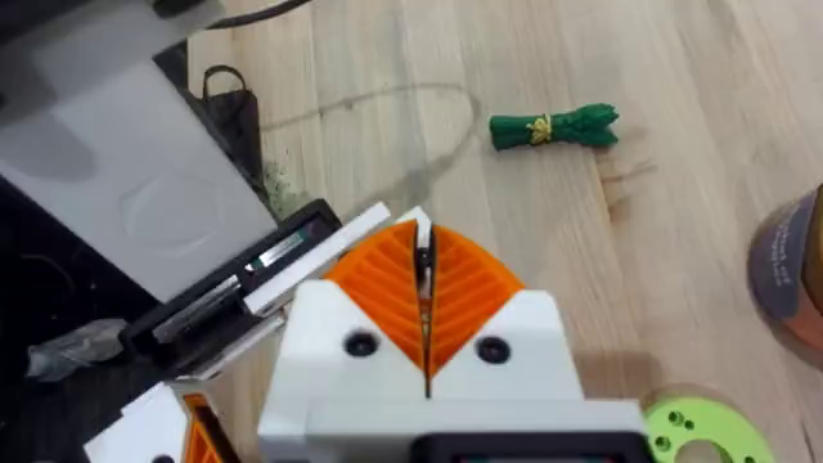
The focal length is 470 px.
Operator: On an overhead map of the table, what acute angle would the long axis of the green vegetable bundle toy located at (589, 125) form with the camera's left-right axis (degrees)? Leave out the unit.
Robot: 2
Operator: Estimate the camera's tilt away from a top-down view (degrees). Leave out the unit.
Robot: 15
